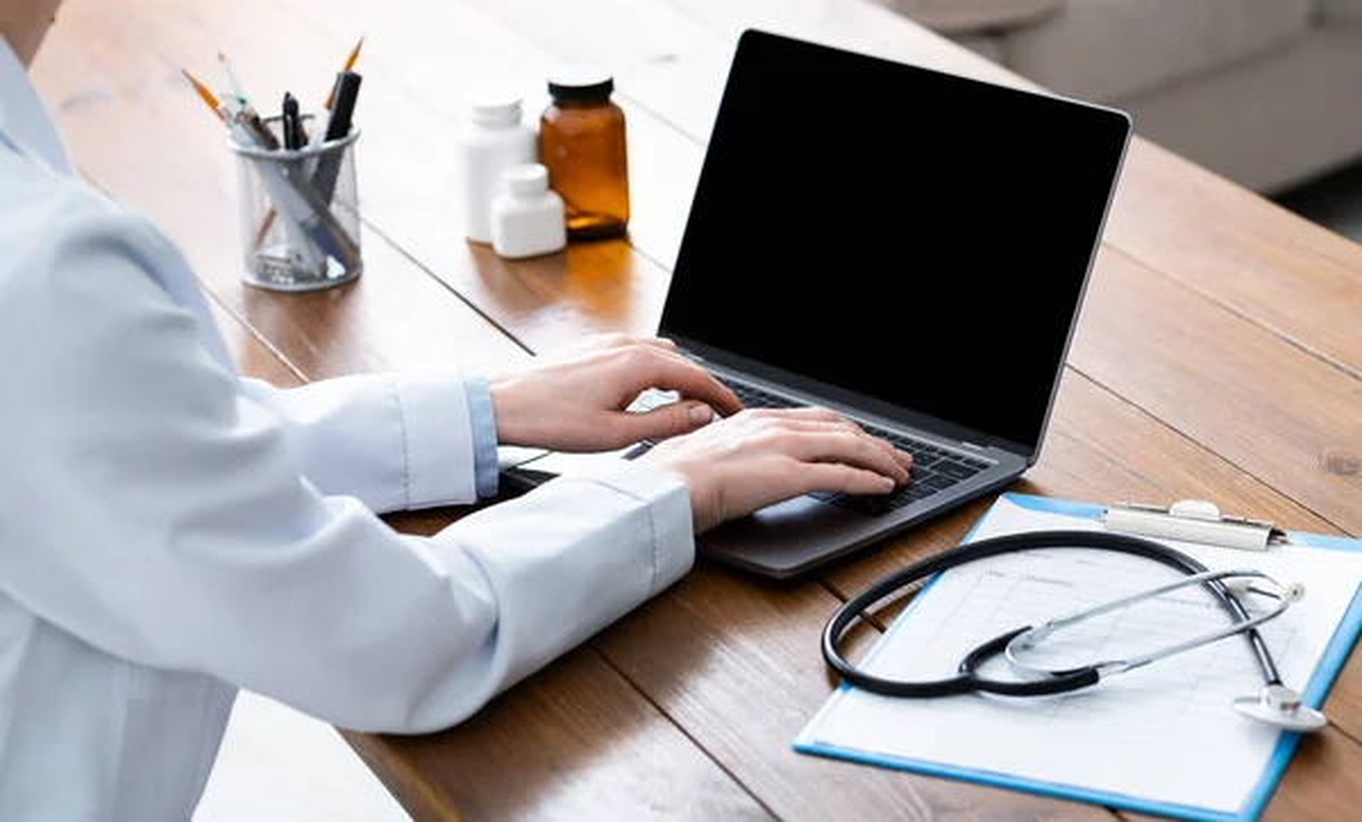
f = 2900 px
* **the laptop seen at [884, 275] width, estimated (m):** 0.33
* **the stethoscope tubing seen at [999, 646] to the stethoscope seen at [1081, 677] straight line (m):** 0.05
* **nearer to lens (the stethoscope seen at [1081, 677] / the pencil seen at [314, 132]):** stethoscope
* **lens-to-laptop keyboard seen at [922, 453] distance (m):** 1.73
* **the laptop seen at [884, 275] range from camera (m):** 1.79
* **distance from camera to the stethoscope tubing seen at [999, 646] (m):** 1.52
